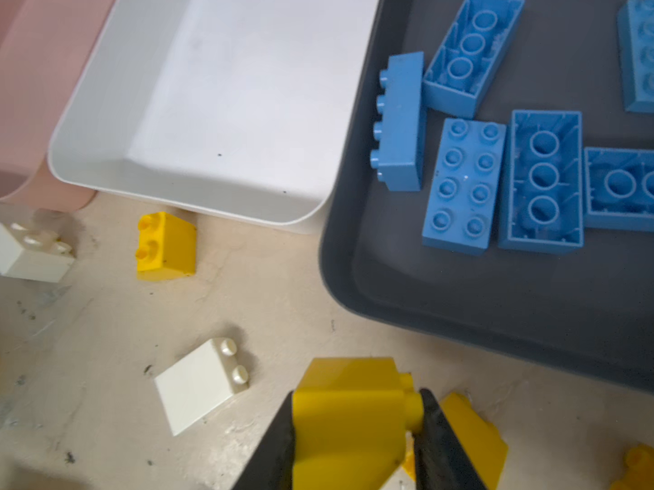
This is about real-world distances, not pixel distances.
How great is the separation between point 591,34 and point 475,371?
0.662 ft

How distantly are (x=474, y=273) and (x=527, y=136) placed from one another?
0.071 meters

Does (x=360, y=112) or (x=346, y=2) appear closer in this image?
(x=360, y=112)

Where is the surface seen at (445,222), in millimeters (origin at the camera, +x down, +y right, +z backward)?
(-11, 59, -146)

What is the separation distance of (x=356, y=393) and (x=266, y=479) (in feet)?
0.098

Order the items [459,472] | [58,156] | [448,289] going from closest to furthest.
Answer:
[459,472] → [448,289] → [58,156]

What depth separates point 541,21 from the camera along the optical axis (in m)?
0.180

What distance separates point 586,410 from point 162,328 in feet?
0.780

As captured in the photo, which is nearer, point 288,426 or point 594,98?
point 288,426

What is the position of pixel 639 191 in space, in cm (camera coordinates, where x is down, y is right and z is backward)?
(-2.3, 14.5, -12.7)

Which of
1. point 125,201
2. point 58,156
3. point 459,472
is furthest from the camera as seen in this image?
point 125,201

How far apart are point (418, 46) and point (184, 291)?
0.705ft

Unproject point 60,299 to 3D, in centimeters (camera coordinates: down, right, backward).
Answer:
(3.5, -18.1, -23.1)

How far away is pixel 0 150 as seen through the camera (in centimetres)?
28.1

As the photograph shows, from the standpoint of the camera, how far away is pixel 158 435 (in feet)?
0.621

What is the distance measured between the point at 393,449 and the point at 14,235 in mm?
256

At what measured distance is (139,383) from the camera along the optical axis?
200 mm

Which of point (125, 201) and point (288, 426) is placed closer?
point (288, 426)

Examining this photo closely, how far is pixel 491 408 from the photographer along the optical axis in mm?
145

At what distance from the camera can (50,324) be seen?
0.749 ft

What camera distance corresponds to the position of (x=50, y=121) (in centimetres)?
27.3

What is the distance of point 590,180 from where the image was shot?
0.135 meters

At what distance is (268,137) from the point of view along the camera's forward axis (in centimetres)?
21.3
